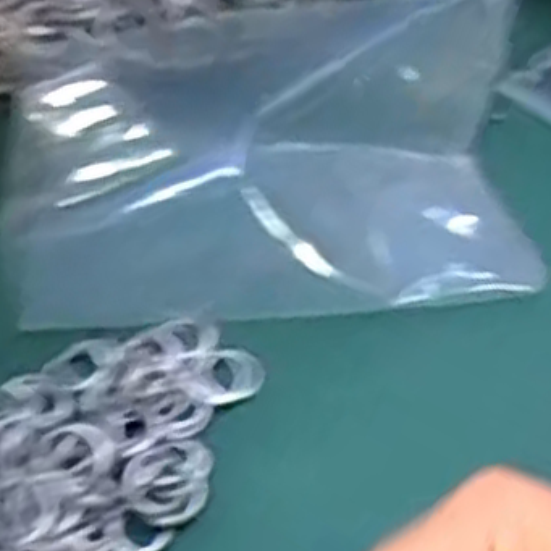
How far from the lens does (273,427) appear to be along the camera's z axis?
405mm

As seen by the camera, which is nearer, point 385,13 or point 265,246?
point 265,246

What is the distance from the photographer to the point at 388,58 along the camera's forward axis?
0.468 metres

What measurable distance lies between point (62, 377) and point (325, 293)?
9.8 centimetres

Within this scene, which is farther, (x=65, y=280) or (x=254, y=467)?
(x=65, y=280)

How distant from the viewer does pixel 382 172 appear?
1.574ft

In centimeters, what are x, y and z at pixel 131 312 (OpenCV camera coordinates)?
(-5.3, 1.4, 43.4)

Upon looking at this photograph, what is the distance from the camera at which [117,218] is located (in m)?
0.430

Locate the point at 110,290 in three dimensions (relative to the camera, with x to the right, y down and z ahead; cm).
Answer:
(-6.1, 0.5, 43.5)

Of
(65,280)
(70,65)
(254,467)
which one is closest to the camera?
(254,467)

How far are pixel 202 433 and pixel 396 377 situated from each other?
7.3cm

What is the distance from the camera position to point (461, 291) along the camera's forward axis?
0.429 meters

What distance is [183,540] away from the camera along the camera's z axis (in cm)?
37.5

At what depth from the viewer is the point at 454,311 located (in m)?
0.428

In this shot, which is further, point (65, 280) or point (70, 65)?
point (70, 65)

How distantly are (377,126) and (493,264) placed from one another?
82 millimetres

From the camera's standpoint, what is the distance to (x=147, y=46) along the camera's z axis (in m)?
0.483

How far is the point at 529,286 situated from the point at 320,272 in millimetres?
77

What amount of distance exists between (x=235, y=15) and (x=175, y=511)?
0.201 metres

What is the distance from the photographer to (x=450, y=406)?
0.416m

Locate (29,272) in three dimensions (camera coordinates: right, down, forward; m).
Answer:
(-0.091, -0.001, 0.438)

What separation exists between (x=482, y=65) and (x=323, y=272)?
0.380 feet

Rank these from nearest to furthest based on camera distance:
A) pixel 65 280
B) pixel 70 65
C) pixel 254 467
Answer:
1. pixel 254 467
2. pixel 65 280
3. pixel 70 65
